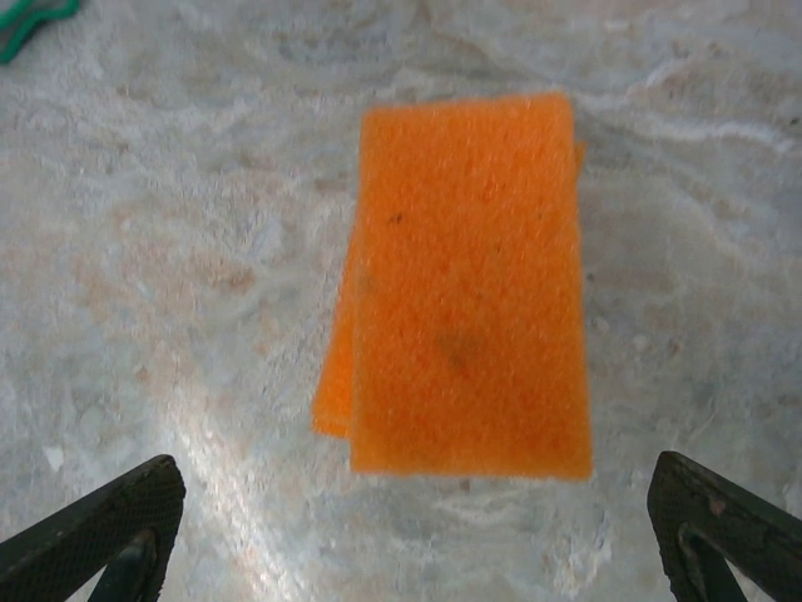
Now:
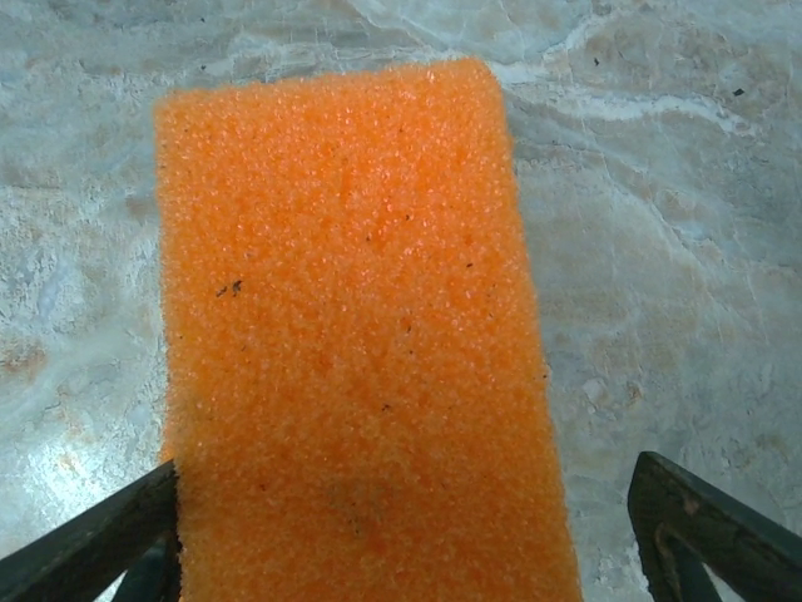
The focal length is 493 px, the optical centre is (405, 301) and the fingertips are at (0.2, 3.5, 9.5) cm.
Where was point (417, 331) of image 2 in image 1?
[503, 253]
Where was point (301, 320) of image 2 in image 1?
[434, 241]
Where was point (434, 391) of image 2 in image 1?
[509, 288]
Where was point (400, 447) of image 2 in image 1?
[485, 319]
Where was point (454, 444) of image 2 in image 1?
[518, 319]
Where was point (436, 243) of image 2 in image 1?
[520, 202]
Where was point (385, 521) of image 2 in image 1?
[471, 360]
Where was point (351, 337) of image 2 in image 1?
[462, 253]
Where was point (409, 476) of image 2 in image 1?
[489, 336]
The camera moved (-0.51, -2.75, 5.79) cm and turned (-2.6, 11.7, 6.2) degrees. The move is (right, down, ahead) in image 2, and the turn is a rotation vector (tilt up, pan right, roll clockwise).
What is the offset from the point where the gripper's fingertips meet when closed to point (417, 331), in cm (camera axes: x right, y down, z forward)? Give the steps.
Same point in image 1: (503, 253)
Lens distortion: small
With the camera's turn undone = (503, 253) rotated by (2.6, -11.7, -6.2) degrees = (395, 227)
Disparity in y = 227 - 331 = -104 px
Pixels from centre = 227 - 301 = -74 px
Depth = (focal length * move down - pixels from centre * move ahead) / disparity = (493 * (-2.75) - (-74) * 5.79) / (-104) = (-1355.75 - (-428.46)) / (-104) = -927.29 / (-104) = 8.9 cm
Right of the camera = (x - centre x) * depth / focal length = (417 - 405) * 8.9 / 493 = 0.2 cm
Down from the camera = (y - centre y) * depth / focal length = (331 - 301) * 8.9 / 493 = 0.5 cm
Offset = (right, down, depth) - fingertips = (0.2, 0.5, 8.9) - (0.2, 3.5, 9.5) = (0.0, -3.0, -0.6) cm
If I closed now, would that point be between the fingertips? no
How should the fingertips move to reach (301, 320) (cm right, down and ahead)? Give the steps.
Same point in image 1: (434, 241)
Lens distortion: small
With the camera's turn undone = (434, 241) rotated by (2.6, -11.7, -6.2) degrees = (325, 220)
Disparity in y = 220 - 320 = -100 px
Pixels from centre = 220 - 301 = -81 px
Depth = (focal length * move down - pixels from centre * move ahead) / disparity = (493 * (-2.75) - (-81) * 5.79) / (-100) = (-1355.75 - (-468.99)) / (-100) = -886.76 / (-100) = 8.9 cm
Right of the camera = (x - centre x) * depth / focal length = (301 - 405) * 8.9 / 493 = -1.9 cm
Down from the camera = (y - centre y) * depth / focal length = (320 - 301) * 8.9 / 493 = 0.3 cm
Offset = (right, down, depth) - fingertips = (-1.9, 0.3, 8.9) - (0.2, 3.5, 9.5) = (-2.1, -3.2, -0.6) cm
If I closed now, would that point be between the fingertips? no
